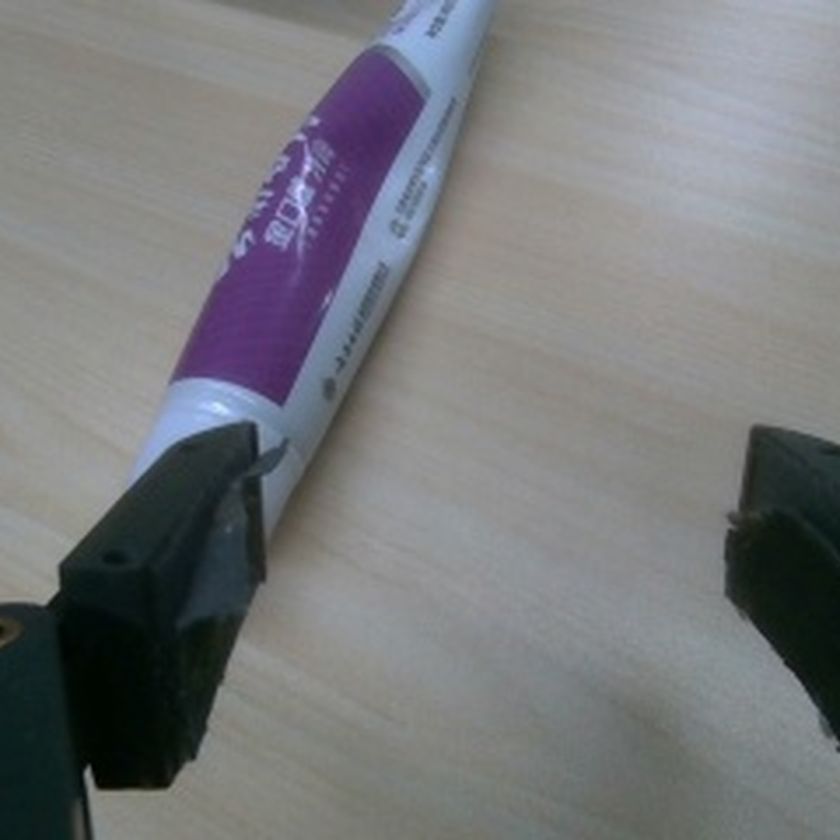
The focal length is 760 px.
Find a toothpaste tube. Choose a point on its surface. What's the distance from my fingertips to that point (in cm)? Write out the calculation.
Where the fingertips would meet: pixel (488, 478), depth ≈ 11.2 cm
Toothpaste tube: pixel (320, 257), depth ≈ 15.6 cm
Forward = object depth - fingertip depth = 15.6 - 11.2 = 4.4 cm
Right of the fingertips ≈ -3.1 cm
Down from the fingertips ≈ -4.2 cm
Straight-line distance = sqrt(forward^2 + right^2 + down^2) = sqrt(4.4^2 + (-3.1)^2 + (-4.2)^2) = 6.8 cm
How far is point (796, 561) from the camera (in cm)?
8.3
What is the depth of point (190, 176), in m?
0.215
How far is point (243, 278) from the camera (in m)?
0.149
